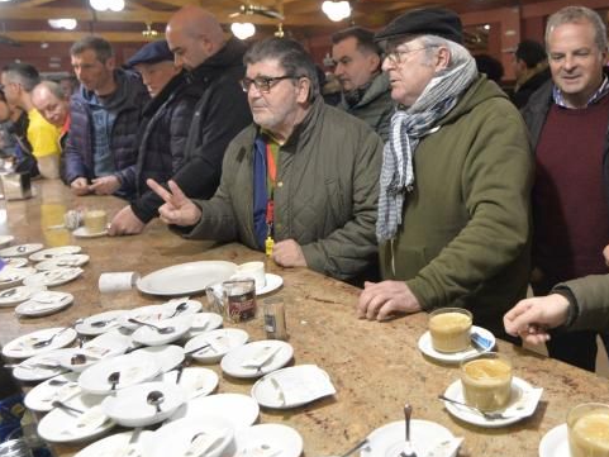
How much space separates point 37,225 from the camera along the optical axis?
3.51 m

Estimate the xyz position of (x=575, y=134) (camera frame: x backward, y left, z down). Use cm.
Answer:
(-226, -120, -41)

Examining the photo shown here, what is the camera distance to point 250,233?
8.71 ft

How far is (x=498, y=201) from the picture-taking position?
1810mm

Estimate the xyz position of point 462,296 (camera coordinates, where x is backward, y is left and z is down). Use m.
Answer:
(-1.81, -0.53, 0.23)

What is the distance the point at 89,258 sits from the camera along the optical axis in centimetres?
267

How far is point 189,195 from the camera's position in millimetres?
3325

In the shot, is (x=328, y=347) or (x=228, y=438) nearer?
(x=228, y=438)

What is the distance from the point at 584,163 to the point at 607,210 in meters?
0.22

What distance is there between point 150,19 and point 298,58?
42.7 ft

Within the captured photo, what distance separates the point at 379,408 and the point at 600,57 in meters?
1.84

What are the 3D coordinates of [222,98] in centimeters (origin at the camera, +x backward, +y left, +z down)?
(-324, 44, -74)

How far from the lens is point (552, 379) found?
127 centimetres

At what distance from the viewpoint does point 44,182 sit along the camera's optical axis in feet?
17.1

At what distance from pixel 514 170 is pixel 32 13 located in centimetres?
1317

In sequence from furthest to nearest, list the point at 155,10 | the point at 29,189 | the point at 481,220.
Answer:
the point at 155,10 > the point at 29,189 > the point at 481,220

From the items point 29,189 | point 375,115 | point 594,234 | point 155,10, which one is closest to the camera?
point 594,234

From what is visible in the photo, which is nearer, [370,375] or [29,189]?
[370,375]

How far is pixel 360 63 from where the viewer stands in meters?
3.50

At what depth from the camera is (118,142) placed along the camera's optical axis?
4.45 metres

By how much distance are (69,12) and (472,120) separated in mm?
12951

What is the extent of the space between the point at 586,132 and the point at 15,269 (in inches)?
95.7

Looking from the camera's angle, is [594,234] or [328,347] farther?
[594,234]
